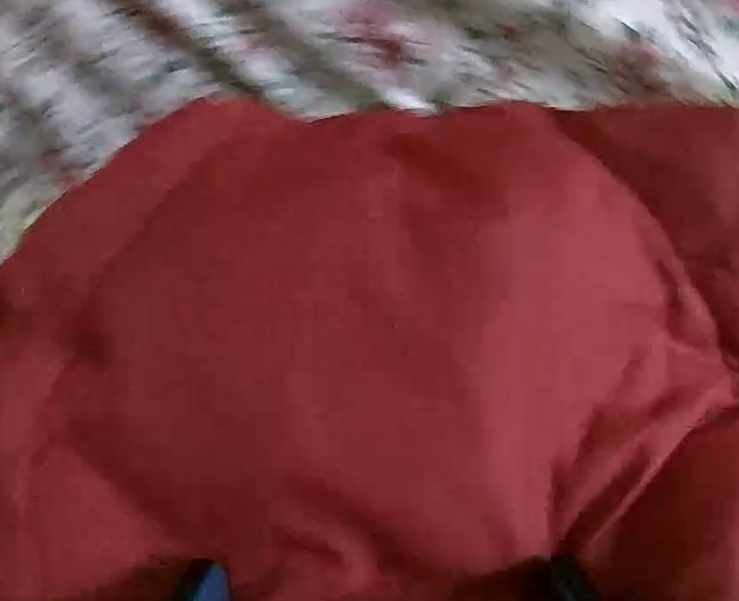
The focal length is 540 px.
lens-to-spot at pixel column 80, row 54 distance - 28.1 cm.
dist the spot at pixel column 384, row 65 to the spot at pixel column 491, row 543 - 26.3 cm.
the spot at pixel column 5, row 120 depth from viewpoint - 30.7 cm.
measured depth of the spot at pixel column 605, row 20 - 24.0 cm.
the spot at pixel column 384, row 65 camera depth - 28.6 cm.
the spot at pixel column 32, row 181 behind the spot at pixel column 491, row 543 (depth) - 24.7 cm.
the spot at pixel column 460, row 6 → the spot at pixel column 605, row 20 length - 7.6 cm.
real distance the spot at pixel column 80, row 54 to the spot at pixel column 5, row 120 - 8.3 cm.
